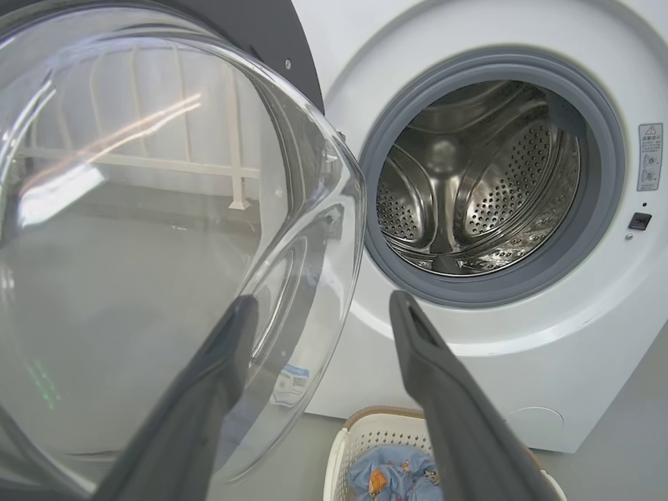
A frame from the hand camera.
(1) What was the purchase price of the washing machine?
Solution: The purchase price of the washing machine cannot be determined from the photograph.
(2) Checking: how far is the spot at x=579, y=303 from my camera right now? No need to be exact. Tell me briefly.
Solution: I'd say 456 mm.
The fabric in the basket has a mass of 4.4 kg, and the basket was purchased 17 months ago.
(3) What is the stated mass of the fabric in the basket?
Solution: The stated mass of the fabric in the basket is 4.4 kg.
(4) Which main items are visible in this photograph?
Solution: Washing machine, basket, clothing, gripper fingers, railing
(5) Hey, which is nearer the camera, the spot at x=509, y=26 or the basket near x=348, y=446? Tell me briefly.
Solution: The spot at x=509, y=26 is closest.
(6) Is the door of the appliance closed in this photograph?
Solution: No, the door of the appliance is open.
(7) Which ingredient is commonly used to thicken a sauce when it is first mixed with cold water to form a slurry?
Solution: Cornstarch is commonly mixed with cold water to form a slurry that thickens a sauce.
(8) what's the real distance the basket near x=348, y=446 to the spot at x=488, y=28
No need to be exact. Tell me briefly.
Solution: They're about 525 mm apart.
